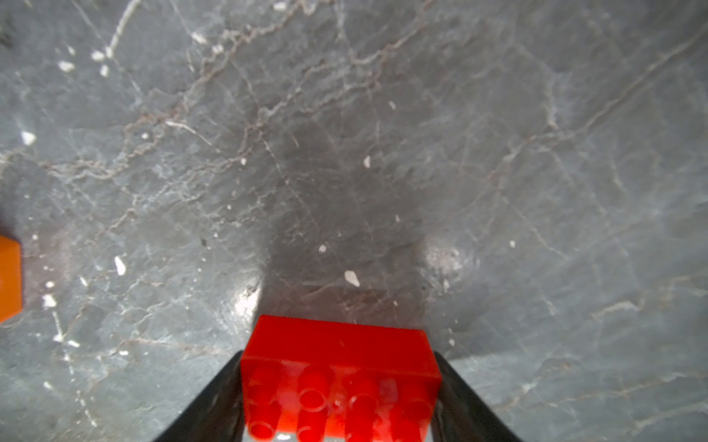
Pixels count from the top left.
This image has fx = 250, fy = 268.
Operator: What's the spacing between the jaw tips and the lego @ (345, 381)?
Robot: 0.017 m
